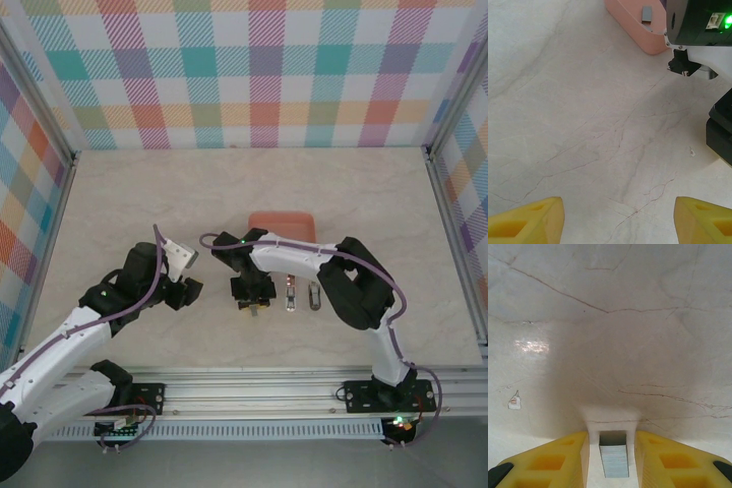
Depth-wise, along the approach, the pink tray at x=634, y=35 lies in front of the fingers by 9 inches.
